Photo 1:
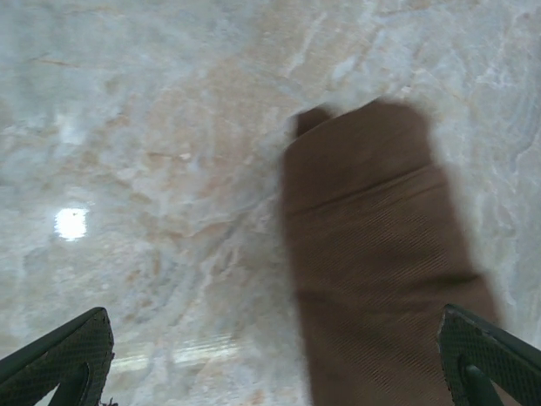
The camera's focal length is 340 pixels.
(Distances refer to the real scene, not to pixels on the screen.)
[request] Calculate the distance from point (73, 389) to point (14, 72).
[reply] 27.0 centimeters
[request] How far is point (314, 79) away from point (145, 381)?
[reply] 29.9 centimeters
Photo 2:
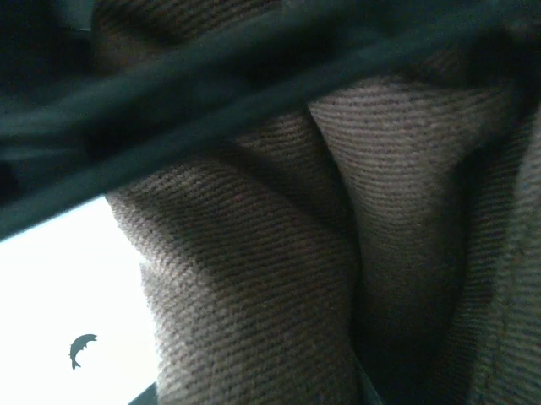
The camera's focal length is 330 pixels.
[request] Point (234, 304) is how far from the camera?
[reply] 5.6 centimeters
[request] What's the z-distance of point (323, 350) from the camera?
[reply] 6.0 centimeters
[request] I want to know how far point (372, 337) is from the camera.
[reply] 7.9 centimeters
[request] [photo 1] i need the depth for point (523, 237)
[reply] 37.5 centimeters
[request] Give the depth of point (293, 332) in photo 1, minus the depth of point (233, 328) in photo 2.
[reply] 24.9 centimeters
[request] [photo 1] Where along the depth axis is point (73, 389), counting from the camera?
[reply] 8.1 centimeters
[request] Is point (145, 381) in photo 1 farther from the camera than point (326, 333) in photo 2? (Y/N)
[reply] Y
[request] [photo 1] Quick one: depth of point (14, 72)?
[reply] 25.7 centimeters
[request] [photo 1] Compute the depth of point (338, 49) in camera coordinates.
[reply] 32.7 centimeters
